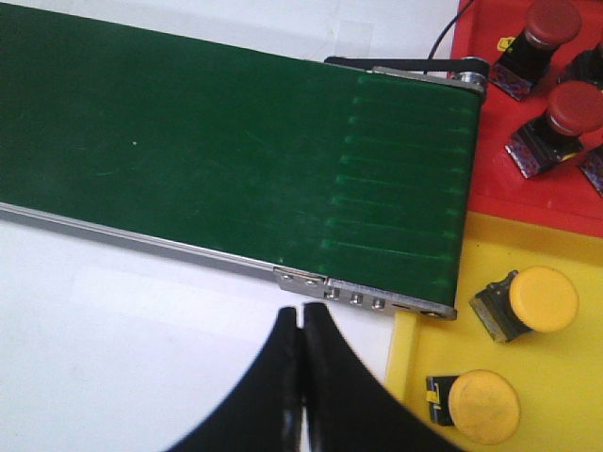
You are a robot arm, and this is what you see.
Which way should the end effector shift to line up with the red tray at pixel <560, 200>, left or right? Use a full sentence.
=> Relative to the gripper, the red tray at pixel <560, 200> is on the right.
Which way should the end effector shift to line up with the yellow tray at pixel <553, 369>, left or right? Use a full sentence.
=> Relative to the gripper, the yellow tray at pixel <553, 369> is on the right.
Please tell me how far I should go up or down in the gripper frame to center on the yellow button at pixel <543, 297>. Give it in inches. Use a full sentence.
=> In gripper coordinates, the vertical correction needed to align with the yellow button at pixel <543, 297> is 2.7 inches down.
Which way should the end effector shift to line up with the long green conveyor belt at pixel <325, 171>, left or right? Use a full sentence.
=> Relative to the gripper, the long green conveyor belt at pixel <325, 171> is on the right.
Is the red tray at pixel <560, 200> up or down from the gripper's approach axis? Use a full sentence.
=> In the gripper frame, the vertical direction toward the red tray at pixel <560, 200> is down.
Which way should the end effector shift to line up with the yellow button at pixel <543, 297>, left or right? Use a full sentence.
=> Relative to the gripper, the yellow button at pixel <543, 297> is on the right.
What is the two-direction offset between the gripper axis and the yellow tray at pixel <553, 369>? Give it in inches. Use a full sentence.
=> The in-plane displacement from the gripper axis to the yellow tray at pixel <553, 369> amounts to 6.8 inches right and 5.7 inches down.
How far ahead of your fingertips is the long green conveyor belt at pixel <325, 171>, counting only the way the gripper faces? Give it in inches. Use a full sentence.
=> Along the tool axis, the long green conveyor belt at pixel <325, 171> sits beyond the tool tip by 7.8 inches.
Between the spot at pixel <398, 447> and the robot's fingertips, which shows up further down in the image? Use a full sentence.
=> In the image, the spot at pixel <398, 447> appears further down.
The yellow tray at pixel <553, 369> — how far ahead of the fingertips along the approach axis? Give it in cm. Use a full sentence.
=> The approach depth from the fingertips to the yellow tray at pixel <553, 369> is about 17.1 centimeters.
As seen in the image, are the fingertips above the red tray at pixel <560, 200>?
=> No.
